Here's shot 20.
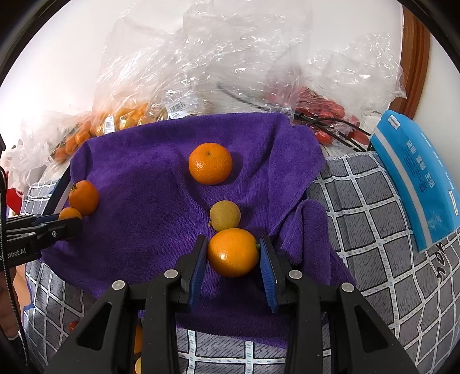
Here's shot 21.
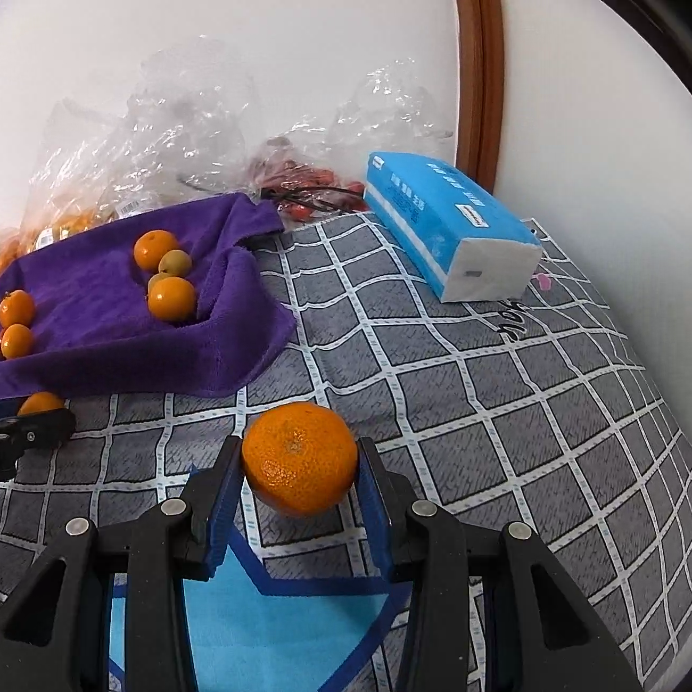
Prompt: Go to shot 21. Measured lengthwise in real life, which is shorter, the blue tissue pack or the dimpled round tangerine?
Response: The dimpled round tangerine.

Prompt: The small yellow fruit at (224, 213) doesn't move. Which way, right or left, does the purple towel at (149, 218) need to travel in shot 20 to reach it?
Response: Right.

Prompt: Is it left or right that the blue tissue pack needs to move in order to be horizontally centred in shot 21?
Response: Left.

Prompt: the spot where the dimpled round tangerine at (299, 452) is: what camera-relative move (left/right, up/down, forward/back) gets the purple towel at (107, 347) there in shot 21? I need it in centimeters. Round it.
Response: 11 cm right / 4 cm down / 7 cm back.

